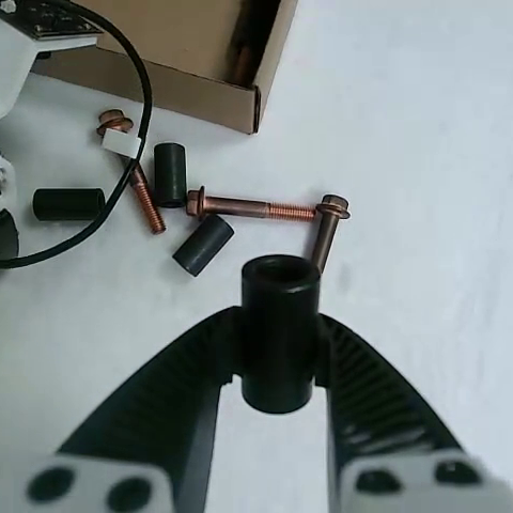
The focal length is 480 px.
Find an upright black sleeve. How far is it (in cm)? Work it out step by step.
Pixel: (279, 332)
Opposite edges: (277, 414), (284, 256)
Apparent size = sqrt((284 - 277)**2 + (414 - 256)**2) = 158 px
True size ~ 4.2 cm
Depth = focal length * true size / apparent size = 480 * 4.2 / 158 = 12.8 cm
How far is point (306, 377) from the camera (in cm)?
12.7
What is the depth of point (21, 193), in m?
0.273
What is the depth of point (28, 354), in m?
0.260
